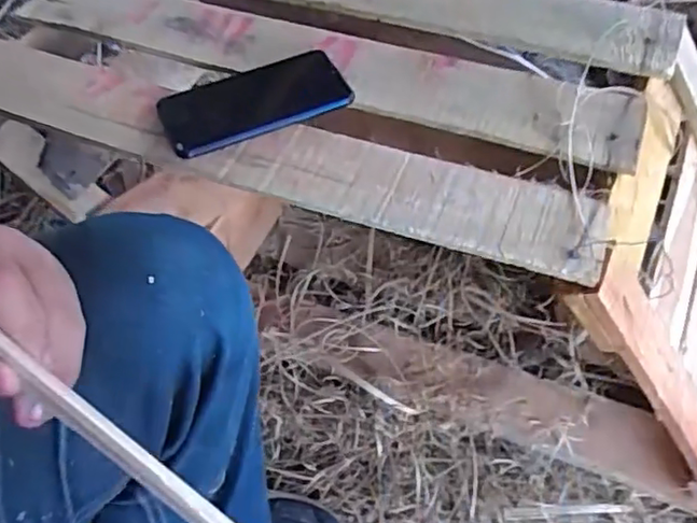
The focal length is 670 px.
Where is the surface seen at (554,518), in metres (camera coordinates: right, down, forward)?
(0.201, 0.251, 0.659)

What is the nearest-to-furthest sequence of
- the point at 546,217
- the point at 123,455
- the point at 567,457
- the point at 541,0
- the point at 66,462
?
the point at 123,455 → the point at 66,462 → the point at 546,217 → the point at 541,0 → the point at 567,457

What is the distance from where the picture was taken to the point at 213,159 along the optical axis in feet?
1.75

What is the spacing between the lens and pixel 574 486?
690mm

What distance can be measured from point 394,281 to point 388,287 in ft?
0.04

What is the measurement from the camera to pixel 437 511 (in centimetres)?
69.6

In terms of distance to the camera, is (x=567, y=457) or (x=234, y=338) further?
(x=567, y=457)

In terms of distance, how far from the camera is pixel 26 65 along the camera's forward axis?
616mm

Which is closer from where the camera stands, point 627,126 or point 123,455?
point 123,455

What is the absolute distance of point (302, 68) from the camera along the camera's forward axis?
1.931 feet

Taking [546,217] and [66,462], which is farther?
[546,217]

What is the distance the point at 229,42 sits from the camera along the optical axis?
62.6 centimetres

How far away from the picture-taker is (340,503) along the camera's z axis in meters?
0.71

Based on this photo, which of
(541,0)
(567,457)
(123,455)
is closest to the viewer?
(123,455)

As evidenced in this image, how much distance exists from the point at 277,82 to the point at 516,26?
22.2 cm

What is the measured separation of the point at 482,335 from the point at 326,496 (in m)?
0.24

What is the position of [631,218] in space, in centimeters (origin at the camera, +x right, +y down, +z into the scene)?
(21.8, -3.3, 51.9)

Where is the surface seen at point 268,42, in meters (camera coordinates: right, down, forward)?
(-0.076, -0.209, 0.632)

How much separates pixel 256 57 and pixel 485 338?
39.0cm

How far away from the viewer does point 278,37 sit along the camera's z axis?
63.6cm

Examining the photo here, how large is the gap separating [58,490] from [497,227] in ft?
1.07

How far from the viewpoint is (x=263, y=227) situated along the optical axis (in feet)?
2.80

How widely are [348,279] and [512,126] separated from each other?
0.32 metres
